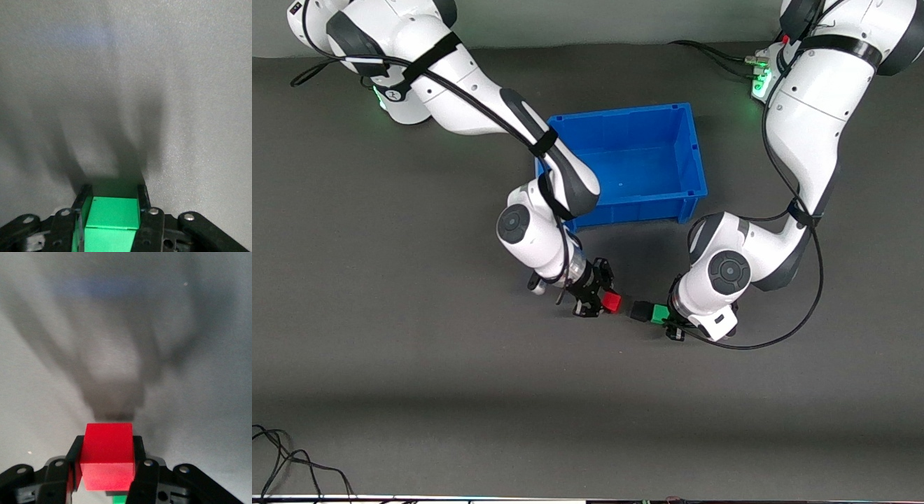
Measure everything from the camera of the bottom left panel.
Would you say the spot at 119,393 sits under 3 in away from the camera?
no
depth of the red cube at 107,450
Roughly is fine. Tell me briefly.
Somewhere near 5 in.
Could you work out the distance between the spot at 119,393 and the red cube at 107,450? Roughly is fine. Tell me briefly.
That's roughly 2 in.
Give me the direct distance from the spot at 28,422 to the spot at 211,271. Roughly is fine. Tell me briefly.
Approximately 7 in.
